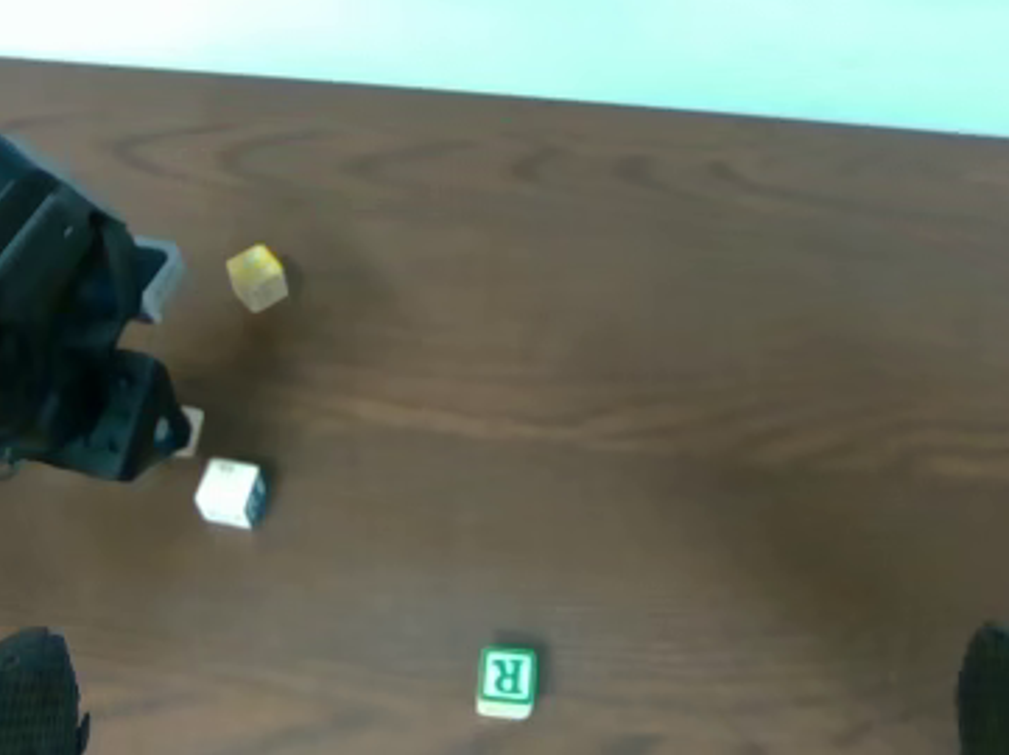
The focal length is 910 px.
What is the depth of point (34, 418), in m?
0.419
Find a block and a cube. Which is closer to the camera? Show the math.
Block: at (507, 664), depth ≈ 49.5 cm
Cube: at (252, 269), depth ≈ 63.9 cm
Comparison: 49.5 < 63.9
Answer: block
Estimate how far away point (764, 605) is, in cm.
55.1
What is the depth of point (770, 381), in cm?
64.3
